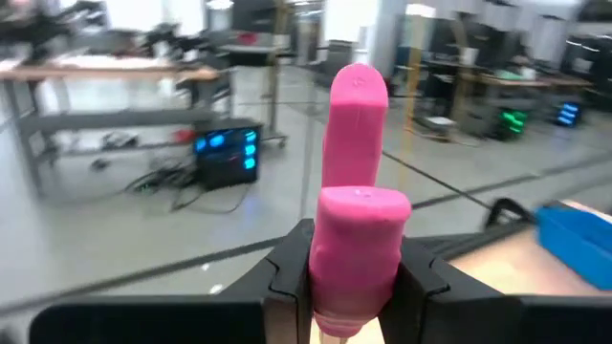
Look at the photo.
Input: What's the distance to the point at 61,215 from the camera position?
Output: 1.87 meters, roughly.
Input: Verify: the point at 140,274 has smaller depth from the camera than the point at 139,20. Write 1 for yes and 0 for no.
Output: 1
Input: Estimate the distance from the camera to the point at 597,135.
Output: Estimated at 4.92 meters.
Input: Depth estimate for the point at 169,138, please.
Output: Somewhere near 2.57 meters.
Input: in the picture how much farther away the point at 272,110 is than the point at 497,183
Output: About 0.50 meters further away.
